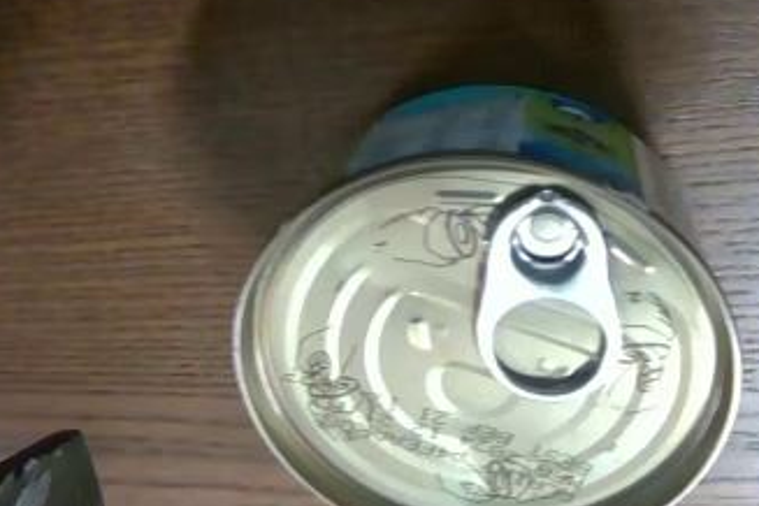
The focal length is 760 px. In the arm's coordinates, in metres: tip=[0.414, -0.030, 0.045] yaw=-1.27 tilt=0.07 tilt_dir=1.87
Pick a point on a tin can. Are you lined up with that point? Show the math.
Tin can: at (488, 358)
Spot straight below the gripper: (499, 366)
Offset right in the picture ≈ -0.001 m
Offset up in the picture ≈ 0.003 m
Picture right, in the arm's axes = (cos(yaw), sin(yaw)) = (cos(-1.27), sin(-1.27)) = (0.296, -0.955)
Picture up, in the arm's axes = (-sin(yaw), cos(yaw)) = (0.955, 0.296)
Move = offset right · picture right + offset up · picture up = -0.001 · (0.296, -0.955) + 0.003 · (0.955, 0.296) = (0.003, 0.002) m
Goal = tip + move = (0.414, -0.030) + (0.003, 0.002) = (0.417, -0.028) m
Distance to move = √(0.003² + 0.002²) = 0.004 m
Lined up (within 0.02 m)? 0.004 < 0.02, so yes
